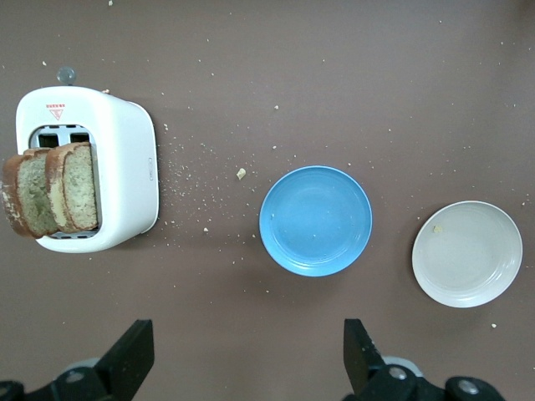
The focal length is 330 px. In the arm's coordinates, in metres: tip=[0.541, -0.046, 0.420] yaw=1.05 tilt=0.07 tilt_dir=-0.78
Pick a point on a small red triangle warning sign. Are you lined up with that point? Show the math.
Small red triangle warning sign: at (56, 112)
Spot straight below the gripper: (268, 203)
Error right in the image ≈ -0.267 m
Error up in the image ≈ 0.143 m
Image right, in the arm's axes = (cos(yaw), sin(yaw)) = (cos(1.05), sin(1.05)) = (0.498, 0.867)
Image up, in the arm's axes = (-sin(yaw), cos(yaw)) = (-0.867, 0.498)
Move = error right · image right + error up · image up = -0.267 · (0.498, 0.867) + 0.143 · (-0.867, 0.498) = (-0.257, -0.160) m
Target = tip + move = (0.541, -0.046) + (-0.257, -0.160) = (0.284, -0.206) m
Distance to move = √((-0.257)² + (-0.160)²) = 0.303 m
Lined up (within 0.02 m)? 0.303 ≥ 0.02, so no
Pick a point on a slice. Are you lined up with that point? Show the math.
Slice: at (25, 200)
Spot straight below the gripper: (268, 203)
Error right in the image ≈ -0.272 m
Error up in the image ≈ 0.039 m
Image right, in the arm's axes = (cos(yaw), sin(yaw)) = (cos(1.05), sin(1.05)) = (0.498, 0.867)
Image up, in the arm's axes = (-sin(yaw), cos(yaw)) = (-0.867, 0.498)
Move = error right · image right + error up · image up = -0.272 · (0.498, 0.867) + 0.039 · (-0.867, 0.498) = (-0.169, -0.216) m
Target = tip + move = (0.541, -0.046) + (-0.169, -0.216) = (0.372, -0.262) m
Distance to move = √((-0.169)² + (-0.216)²) = 0.274 m
Lined up (within 0.02 m)? 0.274 ≥ 0.02, so no
